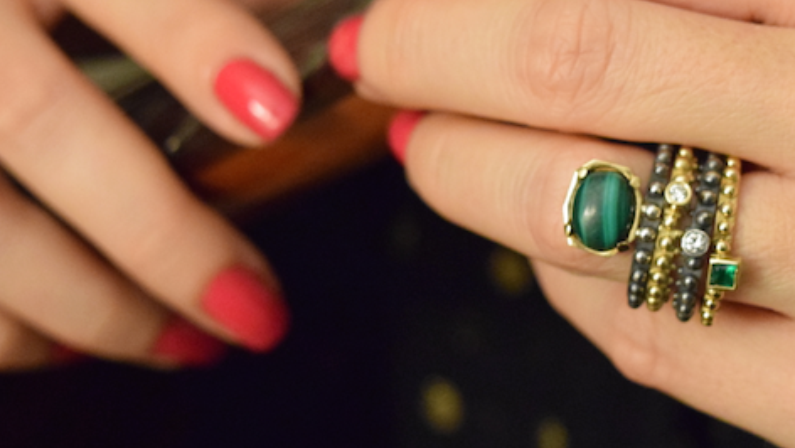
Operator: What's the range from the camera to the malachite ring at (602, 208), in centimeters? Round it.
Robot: 16
